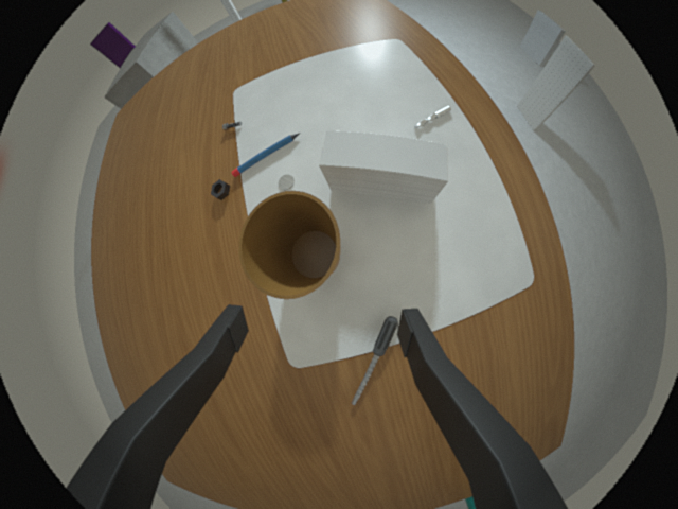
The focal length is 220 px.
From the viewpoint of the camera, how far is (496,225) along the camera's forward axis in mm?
231

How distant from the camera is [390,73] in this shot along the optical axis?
272 millimetres

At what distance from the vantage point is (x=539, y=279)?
215 mm

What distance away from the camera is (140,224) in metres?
0.320

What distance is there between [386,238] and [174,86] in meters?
0.679

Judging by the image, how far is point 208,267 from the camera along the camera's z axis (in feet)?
0.926

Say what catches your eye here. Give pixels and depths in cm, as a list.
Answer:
- coin (286, 181): 27.3 cm
- nut (217, 189): 28.7 cm
- bolt (230, 126): 29.4 cm
- screwdriver (378, 350): 22.5 cm
- cup (289, 245): 25.2 cm
- pen (264, 154): 27.5 cm

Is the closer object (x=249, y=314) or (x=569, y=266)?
(x=249, y=314)

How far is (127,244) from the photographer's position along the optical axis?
324mm

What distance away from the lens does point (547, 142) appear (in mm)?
1051

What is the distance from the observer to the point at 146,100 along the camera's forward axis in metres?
0.391

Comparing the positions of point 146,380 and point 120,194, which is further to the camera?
point 120,194

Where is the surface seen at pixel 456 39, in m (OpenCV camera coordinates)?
(1.151, -2.110, 1.241)

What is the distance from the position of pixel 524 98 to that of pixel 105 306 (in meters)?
2.497

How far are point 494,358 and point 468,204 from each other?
0.659 ft

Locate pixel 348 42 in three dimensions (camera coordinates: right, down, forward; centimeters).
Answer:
(1.7, -40.9, 29.4)

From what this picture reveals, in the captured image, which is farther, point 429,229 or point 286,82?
point 286,82

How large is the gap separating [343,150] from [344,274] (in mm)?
134
